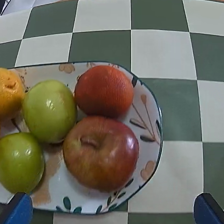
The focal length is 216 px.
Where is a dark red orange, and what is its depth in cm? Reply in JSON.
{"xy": [103, 91], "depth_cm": 17.9}
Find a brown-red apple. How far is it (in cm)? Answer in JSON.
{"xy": [101, 152], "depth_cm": 16.0}
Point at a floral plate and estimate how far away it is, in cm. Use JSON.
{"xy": [142, 121], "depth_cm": 21.0}
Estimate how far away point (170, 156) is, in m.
0.216
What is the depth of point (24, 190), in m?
0.186
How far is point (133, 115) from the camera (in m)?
0.217
